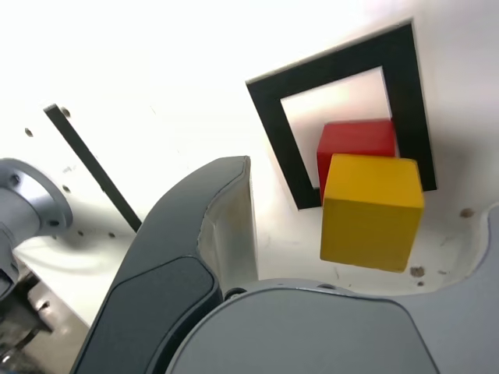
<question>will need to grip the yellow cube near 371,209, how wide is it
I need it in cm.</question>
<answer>4.1 cm</answer>
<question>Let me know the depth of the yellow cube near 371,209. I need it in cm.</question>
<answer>13.1 cm</answer>
